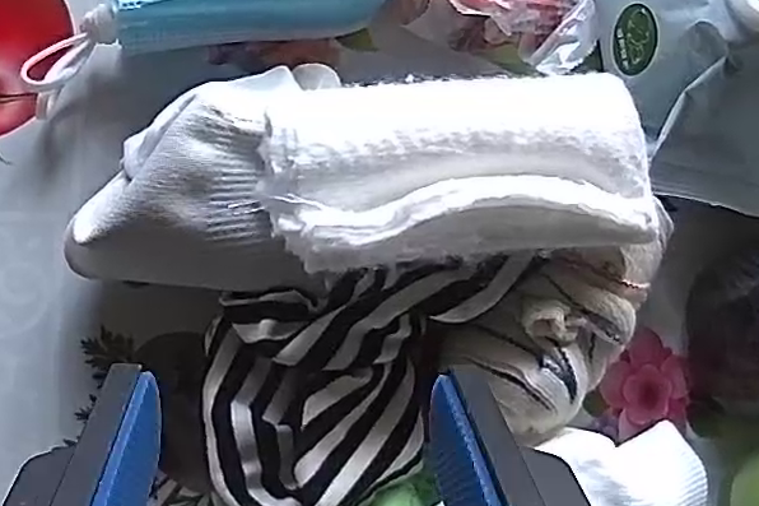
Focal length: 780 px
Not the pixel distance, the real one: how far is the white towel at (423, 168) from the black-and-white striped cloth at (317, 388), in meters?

0.061 m.

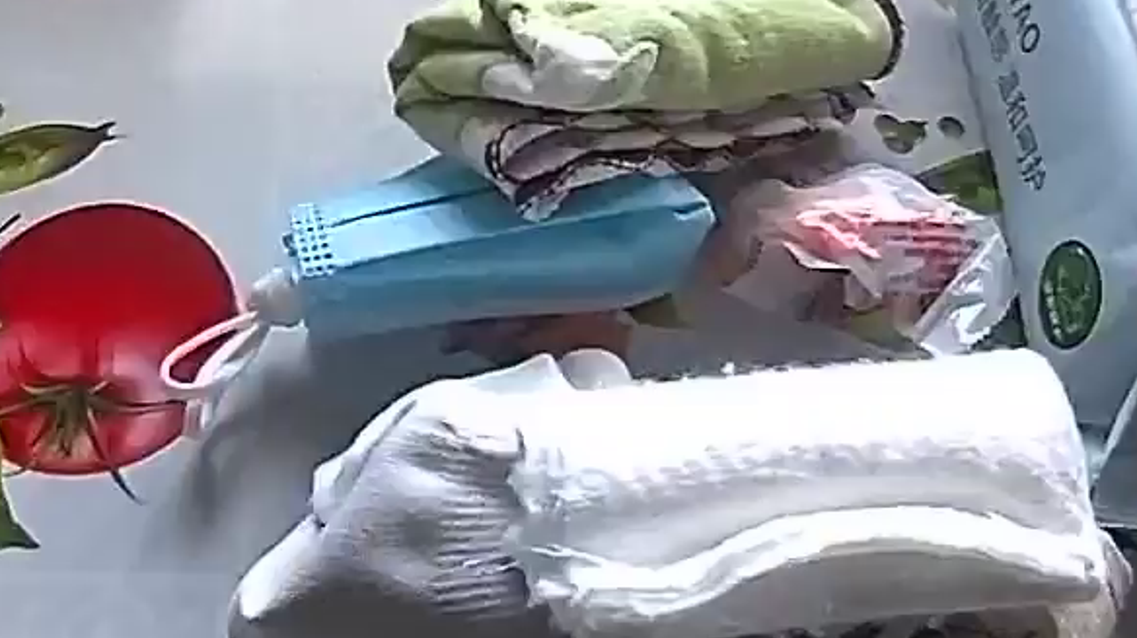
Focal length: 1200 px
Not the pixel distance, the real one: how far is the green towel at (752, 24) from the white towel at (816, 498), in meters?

0.105 m.

